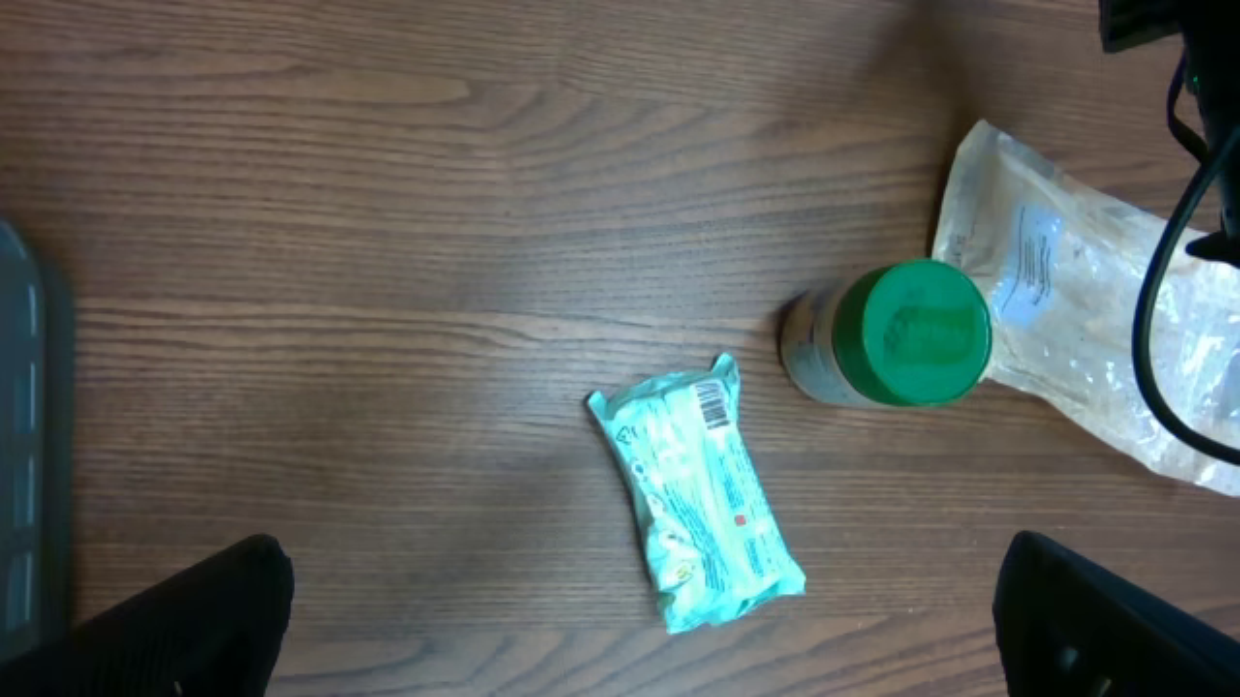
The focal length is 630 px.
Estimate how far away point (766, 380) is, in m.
0.35
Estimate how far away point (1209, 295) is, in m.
0.38
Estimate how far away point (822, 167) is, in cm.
36.7
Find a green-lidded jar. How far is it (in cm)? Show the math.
Location: (884, 341)
Edges: (781, 333), (991, 333)
Size in pixels = 991 - 781 = 210 px
Actual size ≈ 9.7 cm
Distance = focal length × actual size / size in pixels = 630 × 9.7 / 210 = 29.1 cm
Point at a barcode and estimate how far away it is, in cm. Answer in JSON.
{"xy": [708, 390], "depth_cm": 32.1}
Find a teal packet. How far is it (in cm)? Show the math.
Location: (721, 562)
Edges: (660, 378), (737, 616)
Size in pixels = √((737 - 660)² + (616 - 378)²) = 250 px
Actual size ≈ 12.4 cm
Distance = focal length × actual size / size in pixels = 630 × 12.4 / 250 = 31.2 cm
